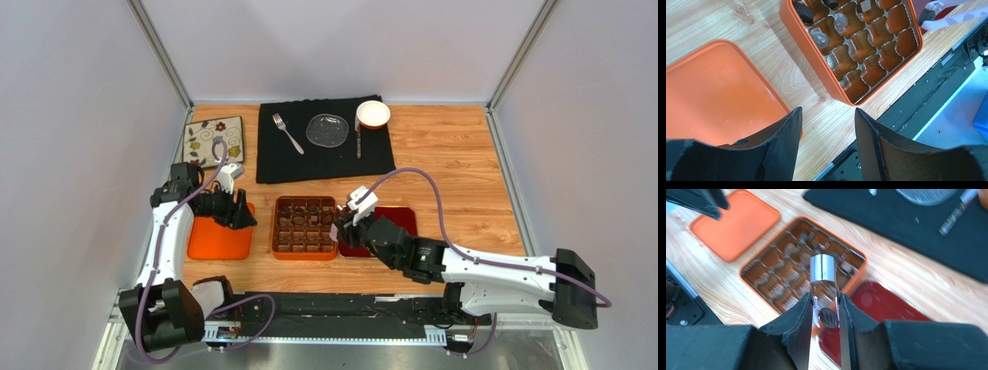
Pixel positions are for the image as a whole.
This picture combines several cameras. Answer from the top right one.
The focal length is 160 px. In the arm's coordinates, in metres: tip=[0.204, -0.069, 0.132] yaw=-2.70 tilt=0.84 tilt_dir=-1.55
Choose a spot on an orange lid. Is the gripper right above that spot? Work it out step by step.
Orange lid: at (715, 94)
Going straight down, the gripper lands at: (796, 94)
Offset right in the picture ≈ -0.109 m
Offset up in the picture ≈ 0.006 m
Picture right, in the arm's axes = (cos(yaw), sin(yaw)) = (cos(-2.70), sin(-2.70)) = (-0.904, -0.427)
Picture up, in the arm's axes = (-sin(yaw), cos(yaw)) = (0.427, -0.904)
Move = offset right × picture right + offset up × picture up = -0.109 × (-0.904, -0.427) + 0.006 × (0.427, -0.904) = (0.101, 0.041) m
Target = tip + move = (0.204, -0.069) + (0.101, 0.041) = (0.305, -0.028) m
Distance to move = √(0.101² + 0.041²) = 0.109 m
Lined up (within 0.02 m)? 0.109 ≥ 0.02, so no
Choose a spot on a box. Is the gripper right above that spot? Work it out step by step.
Box: at (817, 56)
Going straight down, the gripper lands at: (796, 94)
Offset right in the picture ≈ 0.018 m
Offset up in the picture ≈ 0.057 m
Picture right, in the arm's axes = (cos(yaw), sin(yaw)) = (cos(-2.70), sin(-2.70)) = (-0.904, -0.427)
Picture up, in the arm's axes = (-sin(yaw), cos(yaw)) = (0.427, -0.904)
Move = offset right × picture right + offset up × picture up = 0.018 × (-0.904, -0.427) + 0.057 × (0.427, -0.904) = (0.008, -0.059) m
Target = tip + move = (0.204, -0.069) + (0.008, -0.059) = (0.212, -0.128) m
Distance to move = √(0.008² + (-0.059)²) = 0.060 m
Lined up (within 0.02 m)? 0.060 ≥ 0.02, so no
